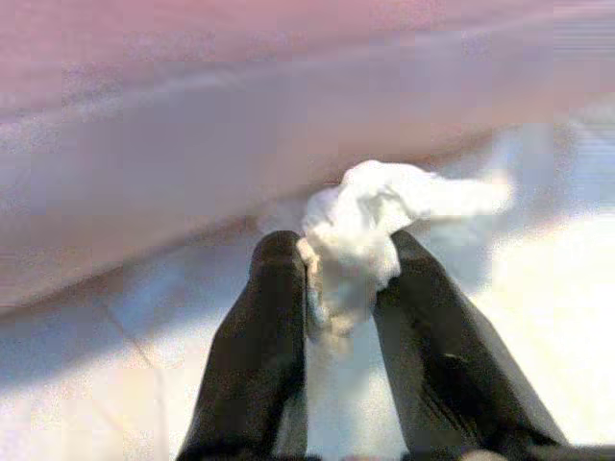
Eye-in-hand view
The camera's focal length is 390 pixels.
Point (525, 257) or point (376, 186): which one is nearer the camera? Answer in a sentence.
Answer: The nearer one is point (376, 186).
Compute the depth of the crumpled white wad near (379, 206) in camera coordinates. A rough figure will do. Answer in a sentence.
Answer: I'd estimate 3 inches.
What is the depth value of point (106, 36)? A rough figure will do. Tell me briefly.
Answer: Around 3 inches.
Find the distance between point (135, 141) and the camera. A rough figure will do. Tell me briefly.
Answer: Roughly 3 inches.
how far away is point (231, 155) from the camera in this shot
A rough figure will do. Answer in a sentence.
Answer: I'd estimate 3 inches.
For this image, determine the depth of point (326, 196). A rough figure will do. Answer in a sentence.
Answer: It's about 3 inches away.
From the viewpoint of this shot, is point (173, 188) under 2 inches away? (Y/N)
Answer: N
